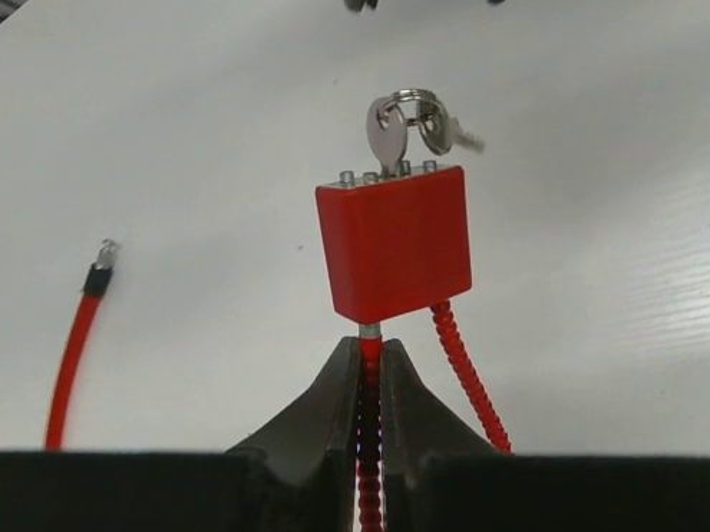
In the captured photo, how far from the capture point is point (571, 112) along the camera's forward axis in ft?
0.923

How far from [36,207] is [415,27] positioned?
1.333 feet

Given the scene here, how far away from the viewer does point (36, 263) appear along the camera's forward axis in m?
0.531

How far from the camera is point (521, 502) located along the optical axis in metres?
0.031

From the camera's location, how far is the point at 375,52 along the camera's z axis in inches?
13.91

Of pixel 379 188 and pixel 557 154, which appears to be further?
pixel 557 154

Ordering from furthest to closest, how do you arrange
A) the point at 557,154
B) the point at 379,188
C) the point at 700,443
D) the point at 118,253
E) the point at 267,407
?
1. the point at 118,253
2. the point at 267,407
3. the point at 557,154
4. the point at 700,443
5. the point at 379,188

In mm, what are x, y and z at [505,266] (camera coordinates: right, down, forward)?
(79, 0, 289)

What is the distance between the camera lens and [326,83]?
0.371 m

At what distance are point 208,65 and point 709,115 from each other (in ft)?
1.129

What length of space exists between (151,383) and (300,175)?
7.72 inches

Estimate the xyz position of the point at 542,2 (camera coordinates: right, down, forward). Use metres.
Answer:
(0.102, -0.142, 0.298)

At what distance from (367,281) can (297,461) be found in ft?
0.176

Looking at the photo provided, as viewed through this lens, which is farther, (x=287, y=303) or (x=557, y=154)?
(x=287, y=303)

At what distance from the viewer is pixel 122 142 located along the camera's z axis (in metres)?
0.483

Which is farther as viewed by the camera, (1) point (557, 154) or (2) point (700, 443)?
(1) point (557, 154)

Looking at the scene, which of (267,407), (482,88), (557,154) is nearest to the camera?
(557,154)

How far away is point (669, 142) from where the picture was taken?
255 millimetres

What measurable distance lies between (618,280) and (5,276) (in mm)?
557

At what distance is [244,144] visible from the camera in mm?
404

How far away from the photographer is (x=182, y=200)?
1.416ft

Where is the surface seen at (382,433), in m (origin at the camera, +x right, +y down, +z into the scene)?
(0.004, 0.027, 0.087)

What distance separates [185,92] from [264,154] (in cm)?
10.7
